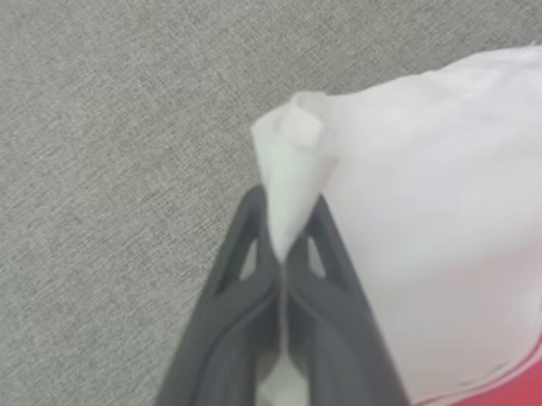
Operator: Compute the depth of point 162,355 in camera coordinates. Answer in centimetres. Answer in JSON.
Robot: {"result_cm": 21.6}
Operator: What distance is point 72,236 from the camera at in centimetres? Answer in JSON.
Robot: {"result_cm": 23.5}
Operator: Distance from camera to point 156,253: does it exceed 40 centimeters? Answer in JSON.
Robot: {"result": false}
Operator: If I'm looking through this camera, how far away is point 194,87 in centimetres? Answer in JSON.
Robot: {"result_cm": 24.1}
